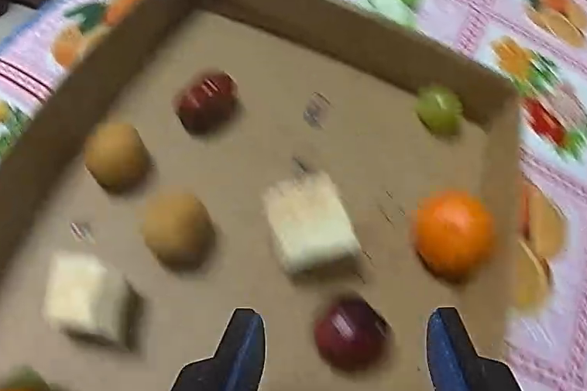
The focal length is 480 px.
the on-screen vertical direction for getting the orange at (454, 232) to the green grape is up
The displacement taking the orange at (454, 232) to the box at (353, 42), expressed in the camera's left/right, up/down and forward/back, is 4.2 centimeters to the left, 10.2 centimeters up and 5.9 centimeters forward.
Which way the red date moves to reach the box at (353, 42), left or right in the image: right.
If the robot picked up the green grape, it would carry it to the red date by moving it to the left in the frame.
Considering only the image's vertical axis, the way the red date lies from the box at (353, 42) is down.
